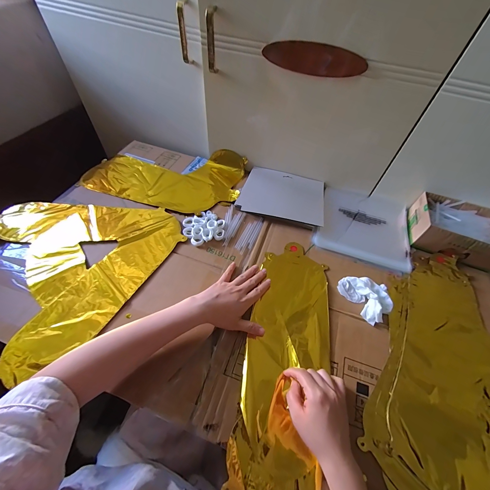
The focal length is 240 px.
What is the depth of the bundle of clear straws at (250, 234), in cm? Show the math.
Opposite edges: (261, 218), (240, 253)
Real span: about 9.2 cm
Span in pixels = sqrt((261 - 240)^2 + (253 - 218)^2) = 41 px
Depth = focal length * real span / span in pixels = 240 * 9.2 / 41 = 53.9 cm
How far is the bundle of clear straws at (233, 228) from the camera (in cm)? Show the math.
Opposite edges: (241, 211), (223, 245)
Real span: about 8.8 cm
Span in pixels = sqrt((241 - 223)^2 + (245 - 211)^2) = 38 px
Depth = focal length * real span / span in pixels = 240 * 8.8 / 38 = 55.6 cm
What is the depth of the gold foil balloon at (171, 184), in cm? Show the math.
Opposite edges: (79, 183), (244, 174)
Real span: about 43.6 cm
Span in pixels = sqrt((244 - 79)^2 + (183 - 174)^2) = 165 px
Depth = focal length * real span / span in pixels = 240 * 43.6 / 165 = 63.4 cm
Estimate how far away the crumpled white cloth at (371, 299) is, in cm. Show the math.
Opposite edges: (341, 278), (382, 322)
Real span: about 11.3 cm
Span in pixels = sqrt((382 - 341)^2 + (322 - 278)^2) = 60 px
Depth = focal length * real span / span in pixels = 240 * 11.3 / 60 = 45.2 cm
